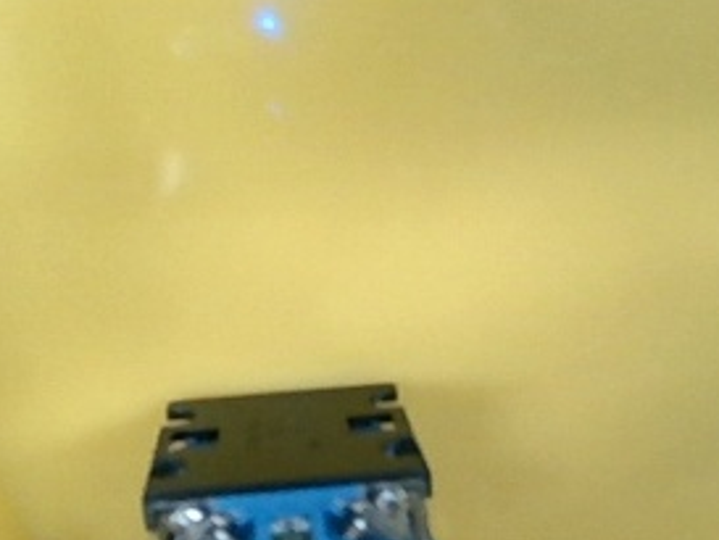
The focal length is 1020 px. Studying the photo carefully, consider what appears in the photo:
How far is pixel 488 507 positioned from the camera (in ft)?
0.504

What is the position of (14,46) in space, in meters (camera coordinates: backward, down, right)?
(-0.131, -0.028, -0.043)

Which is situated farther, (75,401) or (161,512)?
(75,401)

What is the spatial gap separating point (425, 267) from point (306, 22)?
0.119 ft

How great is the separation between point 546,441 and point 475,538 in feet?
0.063

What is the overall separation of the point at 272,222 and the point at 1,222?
36 millimetres

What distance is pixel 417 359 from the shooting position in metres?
0.146

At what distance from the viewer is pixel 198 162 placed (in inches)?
5.38

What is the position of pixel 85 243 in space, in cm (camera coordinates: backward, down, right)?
(-13.9, -0.3, -3.7)

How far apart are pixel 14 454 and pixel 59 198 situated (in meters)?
0.038

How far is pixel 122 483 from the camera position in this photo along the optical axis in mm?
149

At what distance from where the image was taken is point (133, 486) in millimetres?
149

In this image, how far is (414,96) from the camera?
0.446 ft

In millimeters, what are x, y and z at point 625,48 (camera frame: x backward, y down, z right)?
(-136, -29, 35)

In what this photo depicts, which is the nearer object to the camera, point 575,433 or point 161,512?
point 161,512

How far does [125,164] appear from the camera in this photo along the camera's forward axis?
13.6 cm

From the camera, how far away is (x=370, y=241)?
0.141m

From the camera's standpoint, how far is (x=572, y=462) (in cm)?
15.2

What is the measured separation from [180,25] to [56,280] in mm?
38

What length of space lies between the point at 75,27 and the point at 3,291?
0.120 feet
